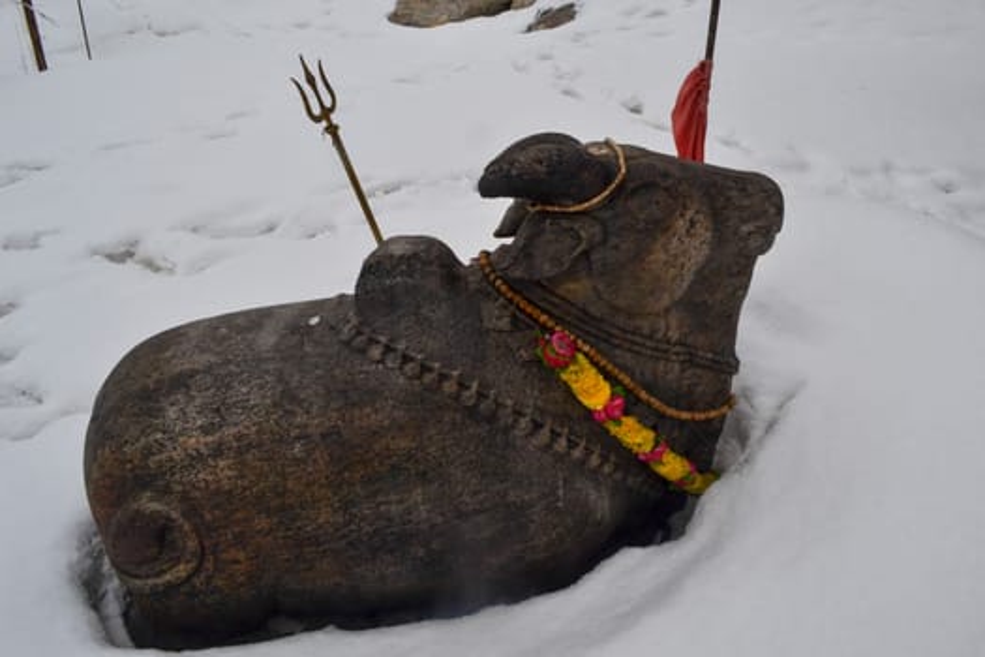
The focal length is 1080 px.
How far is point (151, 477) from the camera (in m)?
1.909
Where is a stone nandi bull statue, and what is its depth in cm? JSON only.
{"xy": [428, 410], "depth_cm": 196.2}
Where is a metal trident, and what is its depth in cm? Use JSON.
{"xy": [334, 136], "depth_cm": 226.9}
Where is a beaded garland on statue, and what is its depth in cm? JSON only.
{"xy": [610, 395], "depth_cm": 205.3}
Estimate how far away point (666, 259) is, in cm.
205.6
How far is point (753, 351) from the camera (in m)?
2.526
